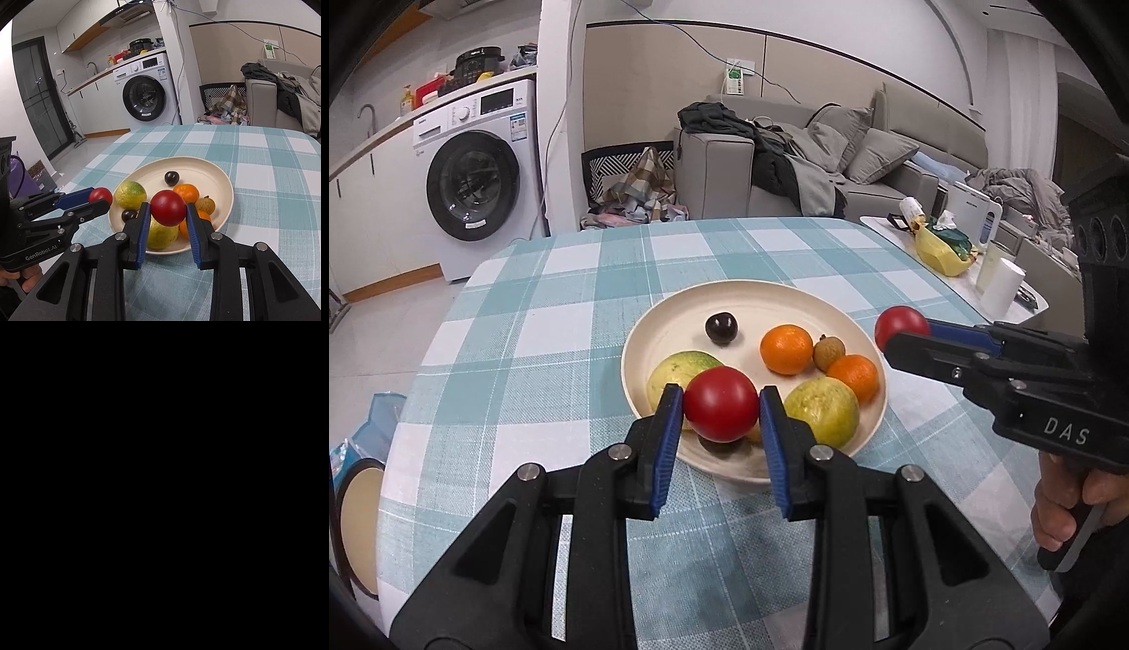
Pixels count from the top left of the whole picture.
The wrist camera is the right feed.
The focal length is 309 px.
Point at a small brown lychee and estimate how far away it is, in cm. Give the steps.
Position in the image: (829, 345)
Edges: (813, 363), (840, 339)
Apparent size = sqrt((840 - 813)**2 + (363 - 339)**2) = 36 px
True size ~ 2.8 cm
Depth = focal length * true size / apparent size = 309 * 2.8 / 36 = 24.0 cm
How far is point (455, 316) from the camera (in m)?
0.261
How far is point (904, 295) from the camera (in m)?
0.351
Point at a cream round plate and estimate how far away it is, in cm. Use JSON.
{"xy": [656, 320], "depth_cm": 25.3}
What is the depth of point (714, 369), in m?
0.125
